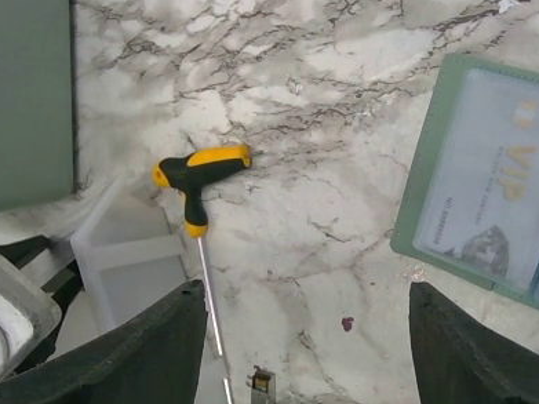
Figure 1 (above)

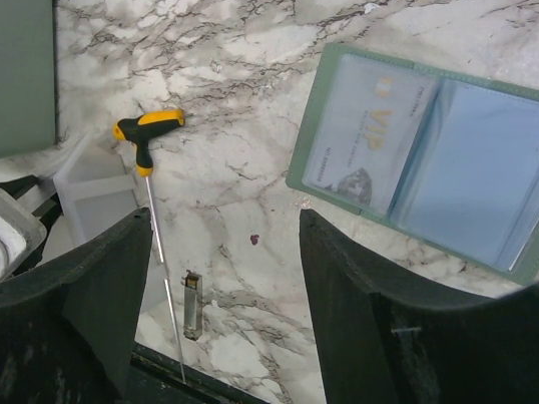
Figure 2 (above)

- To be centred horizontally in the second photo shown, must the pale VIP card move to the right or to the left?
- Left.
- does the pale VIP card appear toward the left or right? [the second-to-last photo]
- Right.
